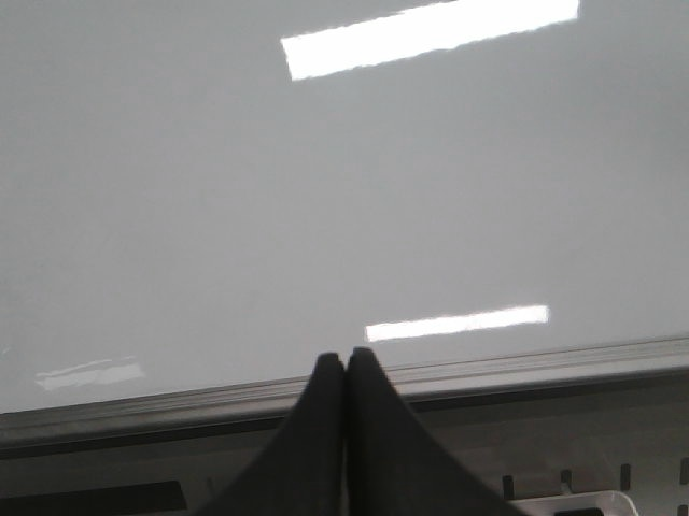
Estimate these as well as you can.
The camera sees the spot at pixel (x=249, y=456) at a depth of 348 mm.
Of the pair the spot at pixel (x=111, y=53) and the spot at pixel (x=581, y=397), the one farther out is the spot at pixel (x=111, y=53).
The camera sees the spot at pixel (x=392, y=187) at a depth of 330 mm.
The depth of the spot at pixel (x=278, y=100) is 348 mm.
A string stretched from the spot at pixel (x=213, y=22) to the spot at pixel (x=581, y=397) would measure 336 mm.
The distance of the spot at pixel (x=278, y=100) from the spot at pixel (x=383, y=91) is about 70 mm.
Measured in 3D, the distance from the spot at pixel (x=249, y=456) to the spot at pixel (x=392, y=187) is 199 mm.
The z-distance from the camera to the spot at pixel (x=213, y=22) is 363 mm.
